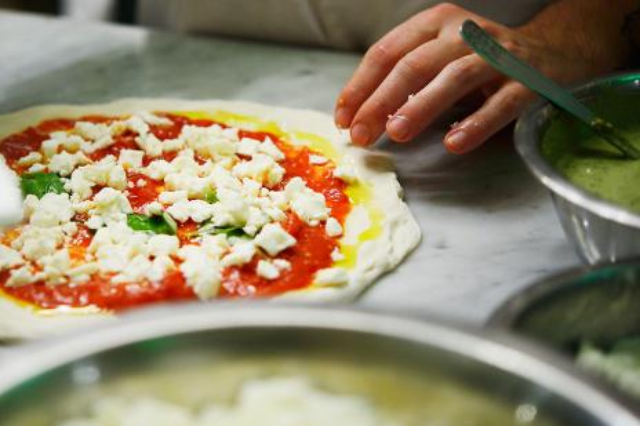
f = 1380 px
Between the raw pizza seen at <184, 211> and the stainless steel bowl seen at <573, 200>, what's closest to the camera?
[A] the stainless steel bowl
[B] the raw pizza
Answer:
A
